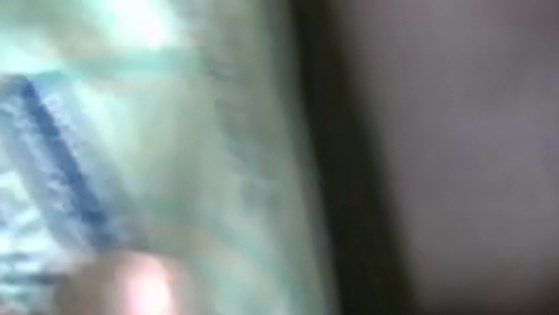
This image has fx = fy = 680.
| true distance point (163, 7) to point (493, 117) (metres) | 0.047 |
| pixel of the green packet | (49, 136) |
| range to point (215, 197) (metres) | 0.071 |
